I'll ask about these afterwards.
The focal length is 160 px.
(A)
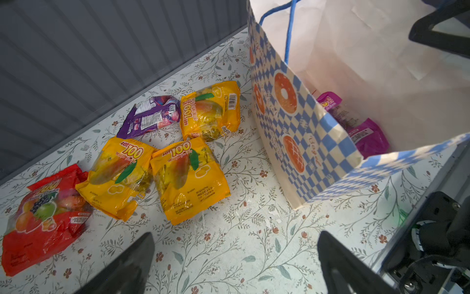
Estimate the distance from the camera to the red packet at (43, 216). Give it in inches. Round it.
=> 13
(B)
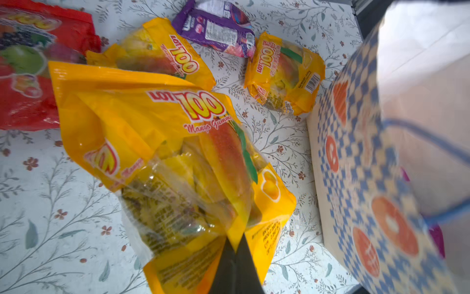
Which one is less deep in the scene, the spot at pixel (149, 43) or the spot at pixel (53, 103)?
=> spot at pixel (53, 103)
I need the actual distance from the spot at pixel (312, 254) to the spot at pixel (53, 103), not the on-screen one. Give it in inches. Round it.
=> 19
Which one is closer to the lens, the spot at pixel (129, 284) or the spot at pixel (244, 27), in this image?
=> spot at pixel (129, 284)
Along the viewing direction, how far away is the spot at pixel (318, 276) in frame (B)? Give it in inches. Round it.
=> 13
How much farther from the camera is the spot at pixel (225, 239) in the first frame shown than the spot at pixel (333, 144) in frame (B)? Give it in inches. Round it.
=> 4
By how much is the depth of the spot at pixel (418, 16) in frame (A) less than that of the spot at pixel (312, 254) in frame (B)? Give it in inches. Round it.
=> 6
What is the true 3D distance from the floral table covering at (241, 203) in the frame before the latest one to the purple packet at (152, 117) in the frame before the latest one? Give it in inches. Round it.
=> 12
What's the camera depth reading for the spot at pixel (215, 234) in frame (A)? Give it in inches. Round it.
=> 14
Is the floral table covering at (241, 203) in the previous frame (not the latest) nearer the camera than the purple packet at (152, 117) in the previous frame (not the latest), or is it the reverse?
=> floral table covering
